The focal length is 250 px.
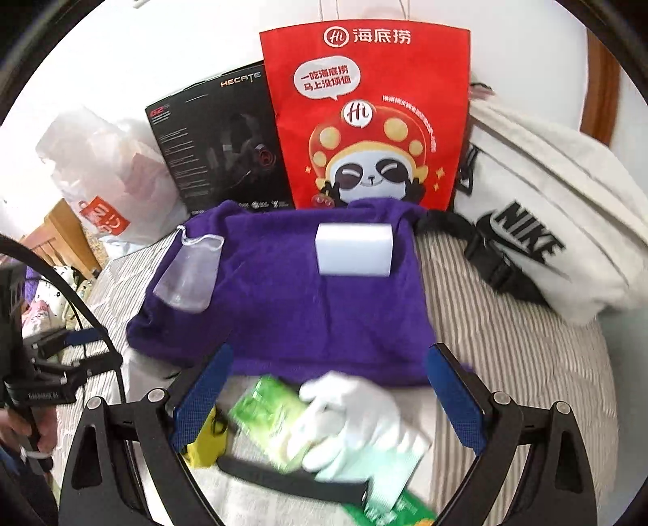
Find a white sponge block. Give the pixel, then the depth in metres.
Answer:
[354,249], 0.258 metres

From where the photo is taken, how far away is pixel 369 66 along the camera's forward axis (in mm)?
193

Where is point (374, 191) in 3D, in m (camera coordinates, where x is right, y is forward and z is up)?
(0.059, 0.312, 0.111)

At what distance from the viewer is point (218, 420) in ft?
0.62

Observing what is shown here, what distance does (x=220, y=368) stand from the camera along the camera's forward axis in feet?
0.30

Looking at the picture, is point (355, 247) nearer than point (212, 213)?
Yes

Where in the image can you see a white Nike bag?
[547, 219]

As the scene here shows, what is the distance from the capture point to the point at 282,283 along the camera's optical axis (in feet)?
0.94

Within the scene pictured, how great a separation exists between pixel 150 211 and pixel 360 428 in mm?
443

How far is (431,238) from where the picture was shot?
320 mm

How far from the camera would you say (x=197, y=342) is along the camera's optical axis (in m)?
0.25

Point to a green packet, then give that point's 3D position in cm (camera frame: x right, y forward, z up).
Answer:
[271,417], at (-4.7, 17.6, -11.7)

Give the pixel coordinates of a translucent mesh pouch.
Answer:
(190, 271)

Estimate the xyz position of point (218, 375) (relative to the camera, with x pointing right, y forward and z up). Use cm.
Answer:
(-4.6, 9.0, -4.1)

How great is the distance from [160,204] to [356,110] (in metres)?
0.35

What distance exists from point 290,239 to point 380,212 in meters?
0.12

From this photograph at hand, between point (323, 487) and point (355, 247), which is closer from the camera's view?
point (323, 487)

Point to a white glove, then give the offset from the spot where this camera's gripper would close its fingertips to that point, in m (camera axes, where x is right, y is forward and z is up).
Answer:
[352, 417], offset (0.015, 0.016, -0.058)

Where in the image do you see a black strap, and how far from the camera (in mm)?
[292,482], 148 mm

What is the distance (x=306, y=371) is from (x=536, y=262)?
0.904ft

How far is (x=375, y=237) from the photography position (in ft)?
0.82

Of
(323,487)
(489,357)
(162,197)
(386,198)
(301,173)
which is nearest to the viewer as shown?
(323,487)

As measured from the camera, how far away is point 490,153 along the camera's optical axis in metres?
0.22
